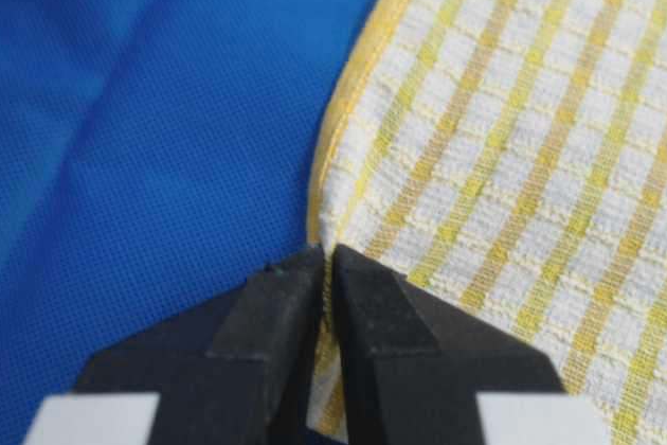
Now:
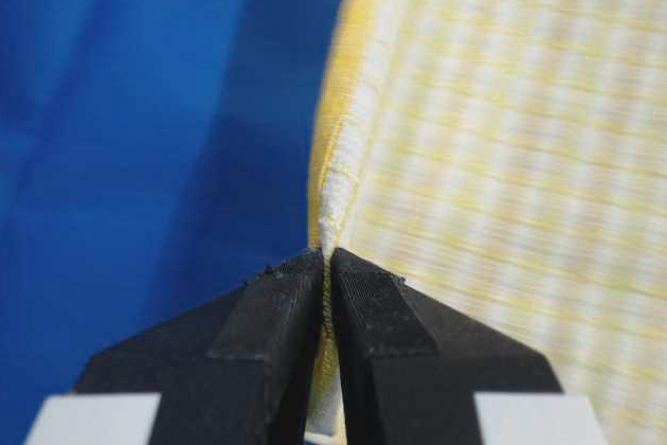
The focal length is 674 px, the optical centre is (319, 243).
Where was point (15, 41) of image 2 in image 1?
out of view
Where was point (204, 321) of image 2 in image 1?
on the gripper
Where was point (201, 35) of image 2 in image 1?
out of view
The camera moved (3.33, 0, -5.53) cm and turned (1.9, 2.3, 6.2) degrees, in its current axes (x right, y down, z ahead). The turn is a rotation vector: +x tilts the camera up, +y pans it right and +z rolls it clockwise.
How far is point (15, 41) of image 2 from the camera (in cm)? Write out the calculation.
Match in image 1: out of view, so can't triangulate
Depth ~ 24.1 cm
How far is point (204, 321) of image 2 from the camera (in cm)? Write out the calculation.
Match in image 1: it moves with the camera, so can't triangulate
Depth ~ 9.5 cm
